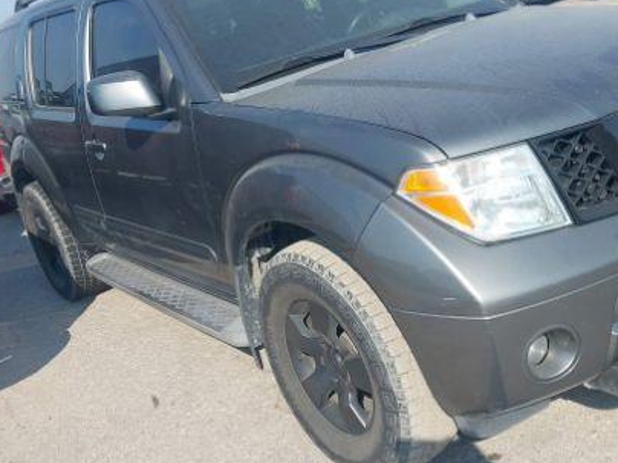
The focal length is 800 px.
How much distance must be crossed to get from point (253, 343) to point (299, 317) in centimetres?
42

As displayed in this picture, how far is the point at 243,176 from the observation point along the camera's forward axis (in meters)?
2.87

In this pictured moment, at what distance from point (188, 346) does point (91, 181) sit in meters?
1.00

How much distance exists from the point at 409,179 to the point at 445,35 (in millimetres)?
1224

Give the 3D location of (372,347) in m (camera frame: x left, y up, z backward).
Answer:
(-0.19, -0.35, -2.44)

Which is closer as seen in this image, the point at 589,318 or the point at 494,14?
the point at 589,318

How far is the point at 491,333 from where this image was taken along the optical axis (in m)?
2.15

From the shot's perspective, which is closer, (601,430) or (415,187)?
(415,187)

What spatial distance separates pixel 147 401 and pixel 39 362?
1080 mm

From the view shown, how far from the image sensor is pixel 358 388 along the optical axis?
2711mm

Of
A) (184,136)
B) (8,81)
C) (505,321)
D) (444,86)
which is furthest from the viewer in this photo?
(8,81)

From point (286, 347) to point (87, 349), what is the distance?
1.98 meters

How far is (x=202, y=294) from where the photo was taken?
3.75 metres

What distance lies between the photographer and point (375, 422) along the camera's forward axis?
2.64 m

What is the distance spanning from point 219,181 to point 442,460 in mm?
1298

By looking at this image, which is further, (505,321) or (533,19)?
(533,19)

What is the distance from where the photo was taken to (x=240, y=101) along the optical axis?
2973mm

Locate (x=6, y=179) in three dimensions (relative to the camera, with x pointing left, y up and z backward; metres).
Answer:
(2.83, 0.49, -7.59)

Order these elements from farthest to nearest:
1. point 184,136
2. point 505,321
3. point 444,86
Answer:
point 184,136 → point 444,86 → point 505,321

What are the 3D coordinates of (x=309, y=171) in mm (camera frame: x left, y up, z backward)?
(-3, 187, -2509)

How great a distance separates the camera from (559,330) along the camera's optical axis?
2.21m

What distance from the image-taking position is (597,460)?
2668 mm

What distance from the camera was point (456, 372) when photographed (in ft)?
7.49
